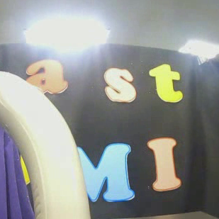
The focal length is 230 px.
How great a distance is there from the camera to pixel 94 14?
339.3 centimetres

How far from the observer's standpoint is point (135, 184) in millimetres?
1105

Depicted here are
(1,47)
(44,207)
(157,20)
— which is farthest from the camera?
(157,20)

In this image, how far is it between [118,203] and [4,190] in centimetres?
73.4

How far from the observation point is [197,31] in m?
3.616

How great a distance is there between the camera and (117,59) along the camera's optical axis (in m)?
1.394

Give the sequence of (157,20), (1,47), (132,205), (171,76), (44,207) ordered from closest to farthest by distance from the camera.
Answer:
(44,207) < (132,205) < (1,47) < (171,76) < (157,20)

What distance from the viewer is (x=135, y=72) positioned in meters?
1.381

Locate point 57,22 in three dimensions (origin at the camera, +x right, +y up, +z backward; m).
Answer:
(-0.758, 1.688, -3.537)

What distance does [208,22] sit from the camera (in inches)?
131.40

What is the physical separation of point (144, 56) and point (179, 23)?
2567 millimetres

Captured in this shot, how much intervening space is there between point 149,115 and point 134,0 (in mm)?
2612

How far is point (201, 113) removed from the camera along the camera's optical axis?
1.361 metres

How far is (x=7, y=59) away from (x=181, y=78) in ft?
3.428

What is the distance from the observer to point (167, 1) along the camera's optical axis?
301.0 cm

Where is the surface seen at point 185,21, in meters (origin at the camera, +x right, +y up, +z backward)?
(1.278, 1.693, -3.415)

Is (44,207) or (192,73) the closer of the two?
(44,207)

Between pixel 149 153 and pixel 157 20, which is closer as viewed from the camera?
pixel 149 153

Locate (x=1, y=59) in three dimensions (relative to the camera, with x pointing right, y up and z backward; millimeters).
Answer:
(-585, 352, -1200)

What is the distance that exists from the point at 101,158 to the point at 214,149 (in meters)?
0.643

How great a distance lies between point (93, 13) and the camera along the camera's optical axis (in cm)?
336.9

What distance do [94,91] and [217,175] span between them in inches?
33.21

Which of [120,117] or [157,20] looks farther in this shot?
[157,20]
